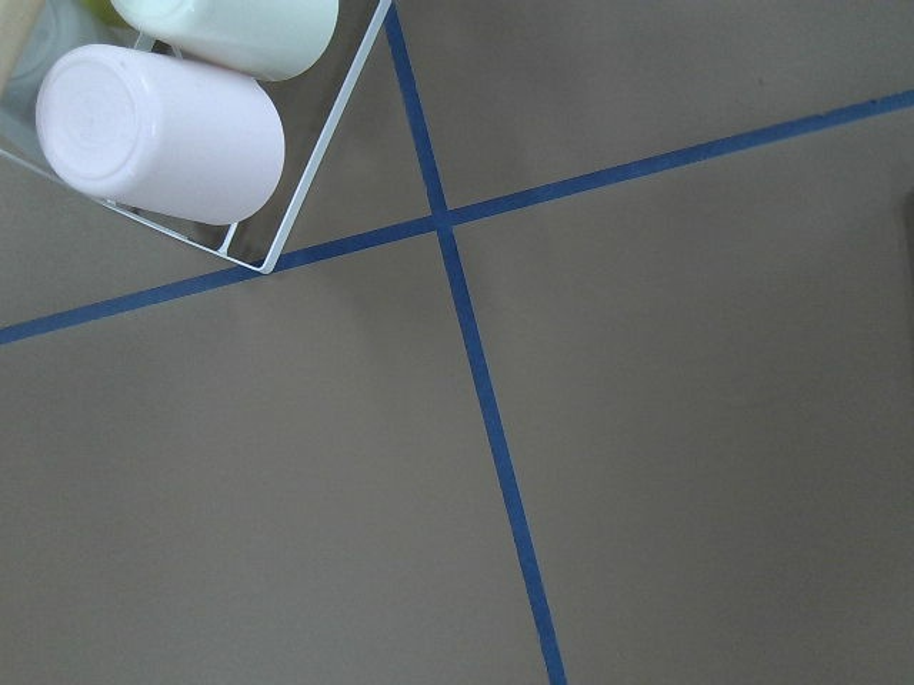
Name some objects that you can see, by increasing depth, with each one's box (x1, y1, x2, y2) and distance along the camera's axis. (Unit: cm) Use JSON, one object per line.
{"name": "white plastic cup", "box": [37, 46, 284, 224], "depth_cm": 26.6}
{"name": "white wire rack", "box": [0, 0, 391, 274], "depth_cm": 40.8}

